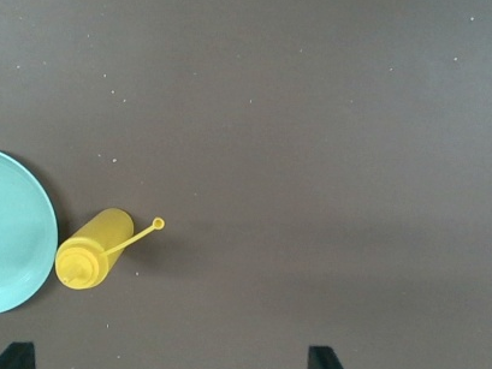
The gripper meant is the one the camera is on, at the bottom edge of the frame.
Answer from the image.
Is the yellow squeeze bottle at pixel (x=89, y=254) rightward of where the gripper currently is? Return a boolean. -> False
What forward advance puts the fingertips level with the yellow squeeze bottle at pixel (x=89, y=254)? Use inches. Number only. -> 9.2
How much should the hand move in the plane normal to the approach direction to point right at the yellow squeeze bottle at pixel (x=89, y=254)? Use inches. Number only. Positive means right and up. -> -3.4, -1.0
